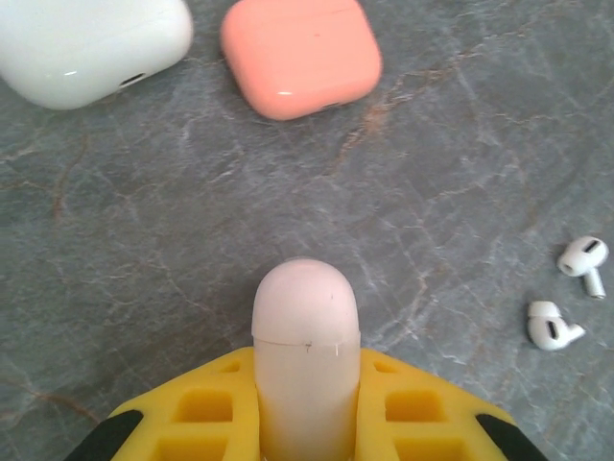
<question>Compute the norm of the vector from the gripped white case at 305,327 to the coral case at 300,54.</question>
<answer>10.3 centimeters</answer>
<question>What's the camera's distance to point 111,81?</question>
<answer>11.4 centimeters</answer>
<question>Of the two, the gripped white case at 305,327 and the coral case at 300,54, which is closest to the camera?</question>
<answer>The gripped white case</answer>
<question>Can you tell me whether point 156,55 or point 292,405 is closer to the camera?</question>
<answer>Point 292,405</answer>
<question>Depth order question: does point 503,36 come after point 393,411 going away from the camera?</question>
<answer>Yes</answer>
<question>What depth would a depth sensor at the camera report for point 341,266?</question>
<answer>14.6 centimeters</answer>
<question>Estimate the distance between the camera and point 304,172.</question>
<answer>14.7 centimeters</answer>
